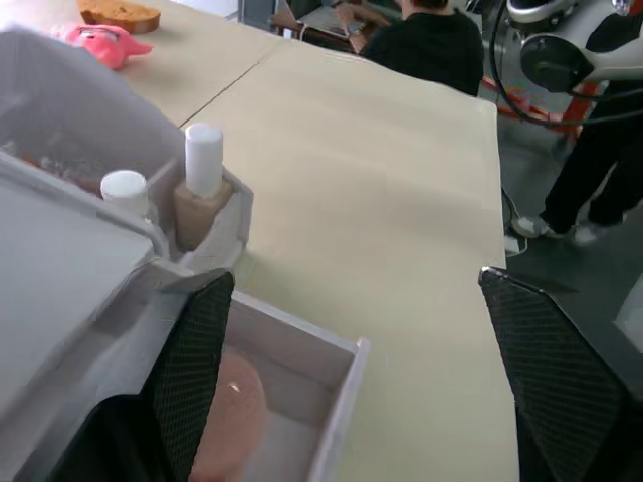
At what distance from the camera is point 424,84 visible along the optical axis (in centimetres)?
68.1

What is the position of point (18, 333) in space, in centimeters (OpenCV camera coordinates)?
(-11.3, 3.5, 14.5)

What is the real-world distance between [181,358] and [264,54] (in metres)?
0.669

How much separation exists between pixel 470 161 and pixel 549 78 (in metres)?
0.153

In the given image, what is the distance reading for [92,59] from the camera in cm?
26.6

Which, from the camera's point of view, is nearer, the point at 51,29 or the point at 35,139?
the point at 35,139

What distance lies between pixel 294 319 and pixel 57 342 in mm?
97

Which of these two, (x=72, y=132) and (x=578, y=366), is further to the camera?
(x=72, y=132)

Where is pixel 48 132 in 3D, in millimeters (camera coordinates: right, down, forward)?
(-208, -81, 297)

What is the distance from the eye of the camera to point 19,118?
28.2 centimetres

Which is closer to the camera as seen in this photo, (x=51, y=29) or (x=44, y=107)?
(x=44, y=107)

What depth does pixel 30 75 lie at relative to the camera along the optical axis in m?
0.276

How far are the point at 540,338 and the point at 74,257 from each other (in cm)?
17.9

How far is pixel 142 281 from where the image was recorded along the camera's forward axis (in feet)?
0.625

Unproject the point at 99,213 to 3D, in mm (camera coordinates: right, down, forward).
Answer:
(-107, -12, 190)

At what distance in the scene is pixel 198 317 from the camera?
76 millimetres

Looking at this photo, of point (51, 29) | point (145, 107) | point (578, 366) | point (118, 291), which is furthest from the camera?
point (51, 29)

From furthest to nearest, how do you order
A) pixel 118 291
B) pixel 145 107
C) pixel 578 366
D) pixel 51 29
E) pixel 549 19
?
pixel 51 29, pixel 549 19, pixel 145 107, pixel 118 291, pixel 578 366

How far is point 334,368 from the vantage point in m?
0.204

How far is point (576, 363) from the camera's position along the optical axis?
66 mm

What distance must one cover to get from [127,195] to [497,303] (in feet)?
0.646

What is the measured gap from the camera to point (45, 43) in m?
0.266

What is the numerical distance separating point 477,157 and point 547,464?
0.518 m
